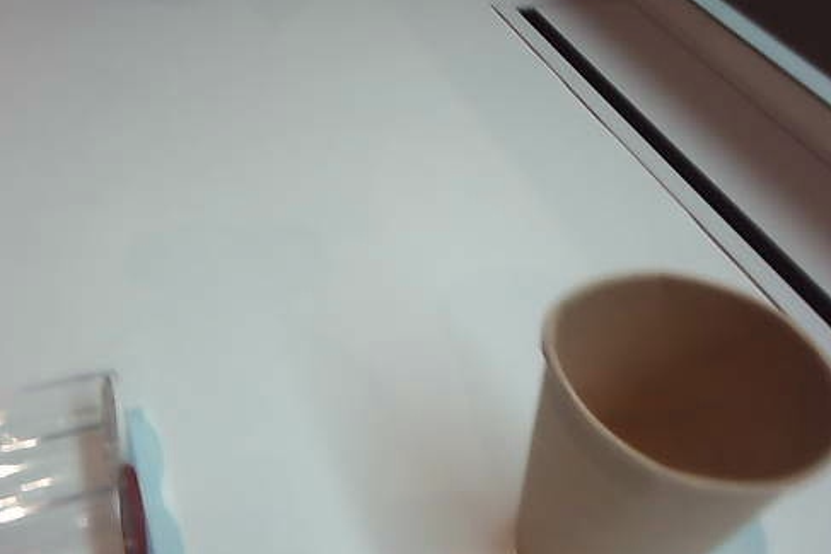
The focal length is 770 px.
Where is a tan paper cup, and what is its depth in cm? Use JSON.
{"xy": [688, 403], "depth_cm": 24.0}
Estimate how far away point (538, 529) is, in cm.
23.8
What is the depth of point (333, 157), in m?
0.411
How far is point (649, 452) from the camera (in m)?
0.258
